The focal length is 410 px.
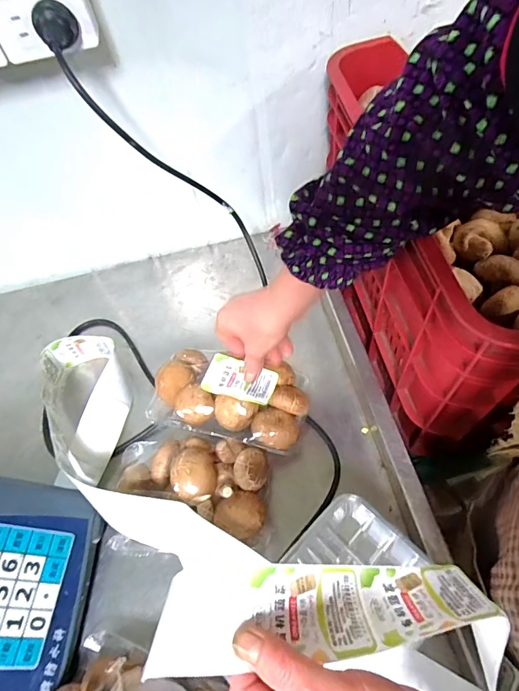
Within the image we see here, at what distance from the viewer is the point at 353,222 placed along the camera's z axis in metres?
0.312

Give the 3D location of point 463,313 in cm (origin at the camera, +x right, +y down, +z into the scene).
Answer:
(14.3, -2.3, 29.0)

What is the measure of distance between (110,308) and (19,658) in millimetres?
422

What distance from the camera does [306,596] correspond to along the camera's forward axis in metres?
0.260

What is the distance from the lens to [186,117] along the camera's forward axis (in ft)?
1.635

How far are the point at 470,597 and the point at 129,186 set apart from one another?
0.576 m

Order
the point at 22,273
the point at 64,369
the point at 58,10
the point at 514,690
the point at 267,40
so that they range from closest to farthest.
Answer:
the point at 514,690
the point at 58,10
the point at 267,40
the point at 64,369
the point at 22,273

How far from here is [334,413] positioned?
0.506 meters

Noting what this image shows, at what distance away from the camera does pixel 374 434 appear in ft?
1.607

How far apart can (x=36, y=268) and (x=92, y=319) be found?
13.8cm

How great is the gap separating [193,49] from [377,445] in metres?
0.479

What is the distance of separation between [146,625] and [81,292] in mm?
458

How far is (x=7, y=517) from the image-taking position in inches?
15.89

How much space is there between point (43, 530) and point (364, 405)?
37.3cm

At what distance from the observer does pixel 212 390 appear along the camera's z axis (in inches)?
18.26

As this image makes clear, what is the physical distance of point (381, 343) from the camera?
509 mm

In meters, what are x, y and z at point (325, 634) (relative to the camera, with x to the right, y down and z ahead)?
(0.040, 0.175, 0.251)

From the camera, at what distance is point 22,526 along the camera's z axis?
406mm

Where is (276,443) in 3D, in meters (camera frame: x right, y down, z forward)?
(0.019, 0.106, 0.448)

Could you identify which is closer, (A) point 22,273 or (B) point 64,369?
(B) point 64,369

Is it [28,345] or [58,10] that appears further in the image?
[28,345]

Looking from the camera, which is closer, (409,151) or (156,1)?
(409,151)

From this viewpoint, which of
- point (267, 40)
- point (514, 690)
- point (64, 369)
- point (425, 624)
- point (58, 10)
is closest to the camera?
point (425, 624)
